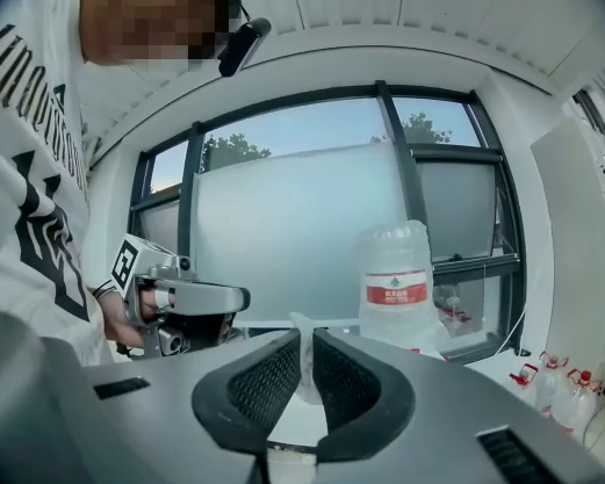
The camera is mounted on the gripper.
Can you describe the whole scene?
A gripper with dark textured jaws fills the bottom of the view, and a person in a white shirt with black print stands on the left with another gripper-like device at their hand. Behind them is a dark-framed window with frosted panes and some treetops showing above. Clear plastic bottles, some with red caps or a red label, are on the right.
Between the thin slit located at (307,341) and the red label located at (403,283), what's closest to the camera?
thin slit
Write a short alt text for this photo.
A wide-angle view past a gripper's dark jaws shows a person in a white patterned shirt, plastic bottles and a large window.
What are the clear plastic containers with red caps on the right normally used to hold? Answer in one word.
Water
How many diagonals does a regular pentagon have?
A regular pentagon has five diagonals.
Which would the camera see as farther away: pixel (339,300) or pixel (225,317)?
pixel (339,300)
